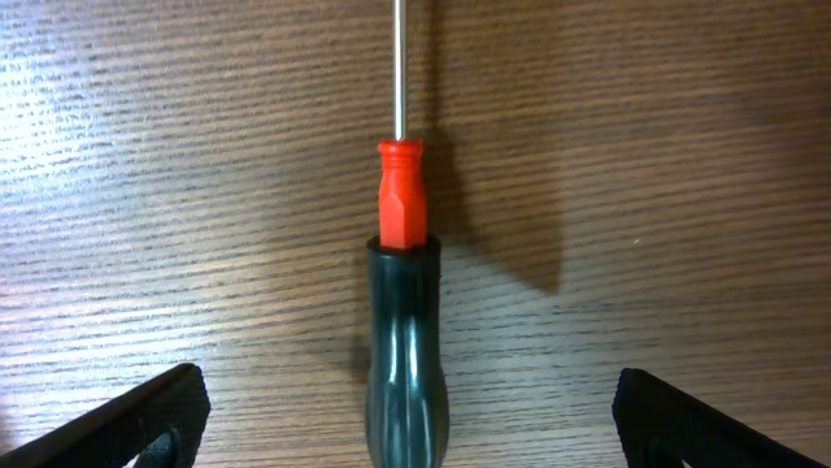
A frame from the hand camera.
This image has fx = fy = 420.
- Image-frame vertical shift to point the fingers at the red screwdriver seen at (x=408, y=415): down
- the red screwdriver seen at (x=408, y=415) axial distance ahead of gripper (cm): 0.7
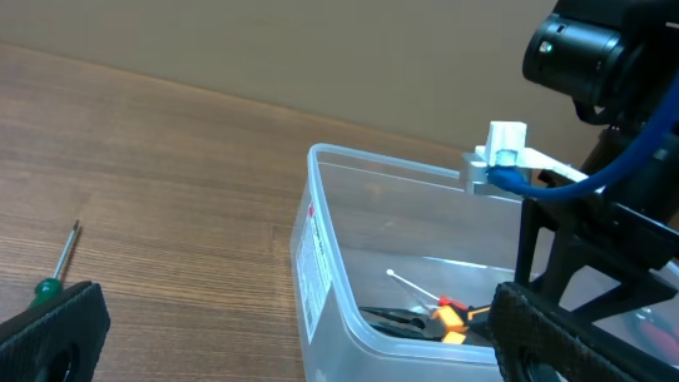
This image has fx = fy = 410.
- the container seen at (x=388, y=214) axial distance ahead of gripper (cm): 24.4
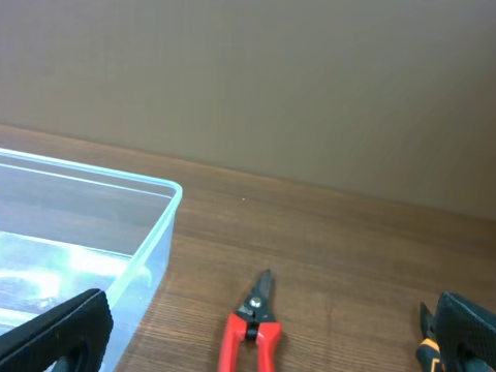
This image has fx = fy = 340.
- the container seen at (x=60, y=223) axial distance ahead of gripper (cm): 23.6
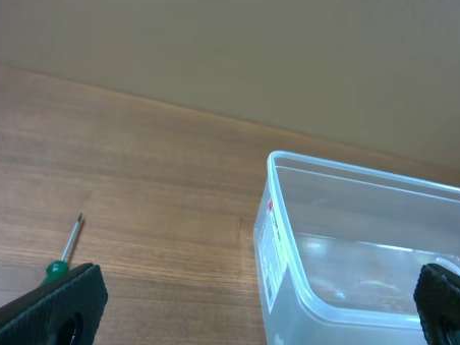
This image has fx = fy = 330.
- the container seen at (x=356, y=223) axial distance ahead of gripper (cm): 24.9
